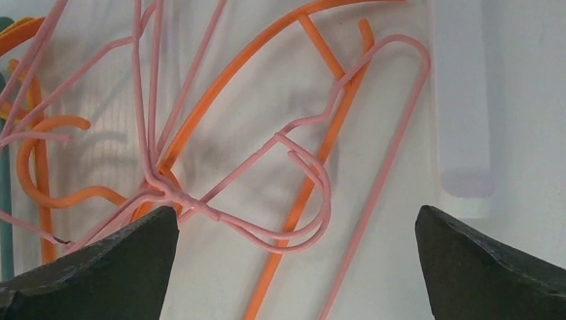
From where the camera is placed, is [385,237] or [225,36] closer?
[385,237]

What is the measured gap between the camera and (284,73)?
0.910ft

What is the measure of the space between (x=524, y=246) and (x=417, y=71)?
12.3cm

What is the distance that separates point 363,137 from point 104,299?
196 millimetres

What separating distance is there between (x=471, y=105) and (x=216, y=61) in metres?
0.165

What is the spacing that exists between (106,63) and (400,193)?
220 mm

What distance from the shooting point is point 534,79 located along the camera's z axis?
0.820ft

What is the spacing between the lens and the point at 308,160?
262 mm

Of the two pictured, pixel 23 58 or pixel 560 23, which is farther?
pixel 23 58

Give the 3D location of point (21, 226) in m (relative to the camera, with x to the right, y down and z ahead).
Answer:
(-0.171, 0.043, 0.280)

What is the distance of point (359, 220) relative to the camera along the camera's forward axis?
255mm

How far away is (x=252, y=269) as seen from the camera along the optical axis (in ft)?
0.861

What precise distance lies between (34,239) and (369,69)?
251 millimetres

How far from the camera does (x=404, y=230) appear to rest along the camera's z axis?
0.821 feet

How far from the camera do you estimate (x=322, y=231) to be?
0.247 m

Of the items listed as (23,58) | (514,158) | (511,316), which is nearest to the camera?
(511,316)

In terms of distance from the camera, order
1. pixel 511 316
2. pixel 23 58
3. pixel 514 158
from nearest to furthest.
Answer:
pixel 511 316, pixel 514 158, pixel 23 58

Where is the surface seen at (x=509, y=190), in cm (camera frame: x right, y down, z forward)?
(13.5, 1.8, 24.3)

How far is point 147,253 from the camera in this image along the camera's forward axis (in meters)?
0.119

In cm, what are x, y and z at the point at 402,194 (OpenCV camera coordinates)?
(7.3, 2.1, 25.4)

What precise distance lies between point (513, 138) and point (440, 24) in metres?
0.082

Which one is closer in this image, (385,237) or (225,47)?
(385,237)

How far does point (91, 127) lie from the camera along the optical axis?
29.5cm
